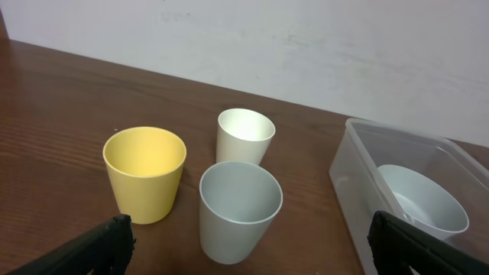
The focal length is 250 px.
Q1. How much do the fingers need to go left or right to get in line with the container at pixel (377, 144)? Round it.
A1. 20cm to the right

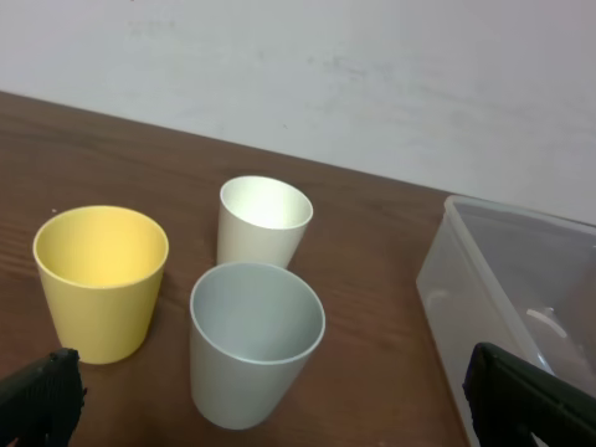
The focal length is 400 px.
Q2. How much do the fingers need to go left or right to get in line with the container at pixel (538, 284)? Round it.
A2. 28cm to the right

